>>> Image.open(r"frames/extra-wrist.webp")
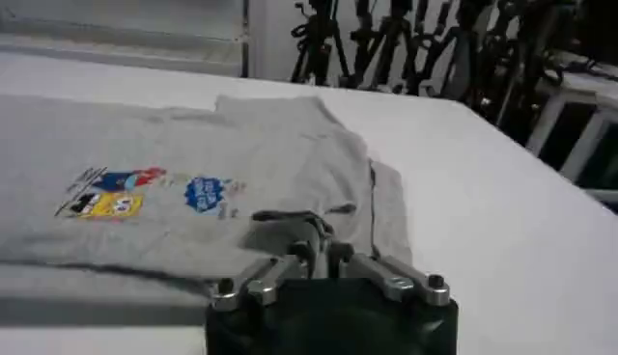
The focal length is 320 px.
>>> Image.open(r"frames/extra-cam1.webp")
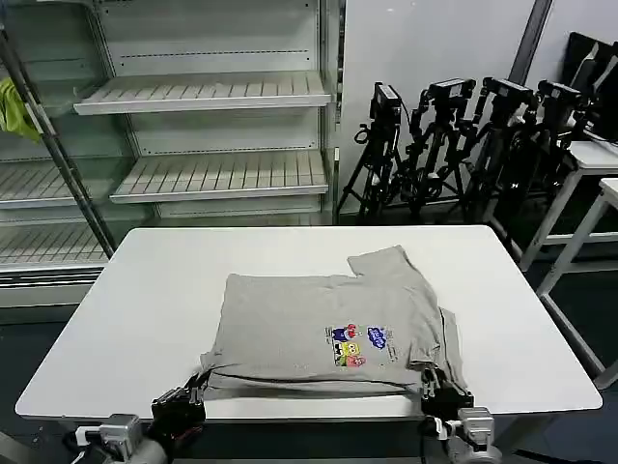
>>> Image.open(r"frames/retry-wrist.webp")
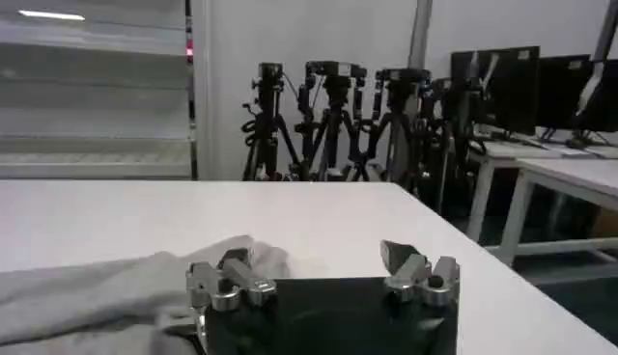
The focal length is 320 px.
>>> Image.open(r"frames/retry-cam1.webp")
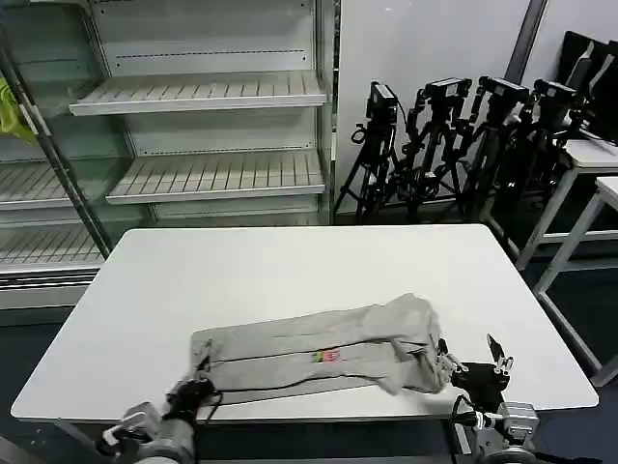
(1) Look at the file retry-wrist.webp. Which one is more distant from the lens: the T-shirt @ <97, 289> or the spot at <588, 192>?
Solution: The spot at <588, 192>
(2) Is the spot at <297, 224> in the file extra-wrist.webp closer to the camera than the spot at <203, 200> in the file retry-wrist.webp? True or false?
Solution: True
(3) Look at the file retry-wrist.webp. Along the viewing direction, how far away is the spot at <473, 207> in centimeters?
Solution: Roughly 140.4 centimetres
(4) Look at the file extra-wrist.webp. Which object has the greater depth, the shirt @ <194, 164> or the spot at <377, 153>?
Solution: The spot at <377, 153>
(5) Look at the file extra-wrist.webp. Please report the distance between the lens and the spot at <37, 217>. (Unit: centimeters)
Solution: Roughly 23.7 centimetres
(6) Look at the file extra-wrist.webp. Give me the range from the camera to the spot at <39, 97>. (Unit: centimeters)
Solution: Roughly 44.6 centimetres
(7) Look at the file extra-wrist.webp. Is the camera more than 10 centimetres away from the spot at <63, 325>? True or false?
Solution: True
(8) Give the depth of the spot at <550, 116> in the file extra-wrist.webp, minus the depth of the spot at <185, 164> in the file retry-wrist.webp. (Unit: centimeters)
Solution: 20.9 centimetres
